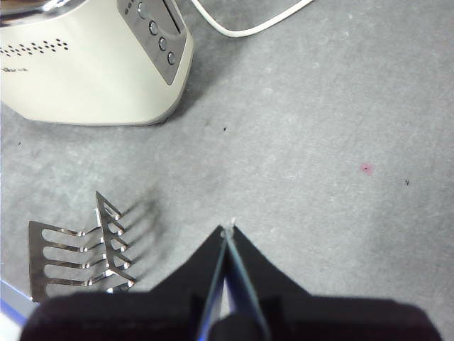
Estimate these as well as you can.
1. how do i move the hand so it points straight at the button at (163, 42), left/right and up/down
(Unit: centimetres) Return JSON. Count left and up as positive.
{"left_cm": 7.3, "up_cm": 7.4}
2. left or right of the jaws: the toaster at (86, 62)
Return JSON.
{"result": "left"}
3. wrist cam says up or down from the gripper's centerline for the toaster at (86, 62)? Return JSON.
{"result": "up"}
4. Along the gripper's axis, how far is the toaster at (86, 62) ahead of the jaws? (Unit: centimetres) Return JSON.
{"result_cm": 19.6}
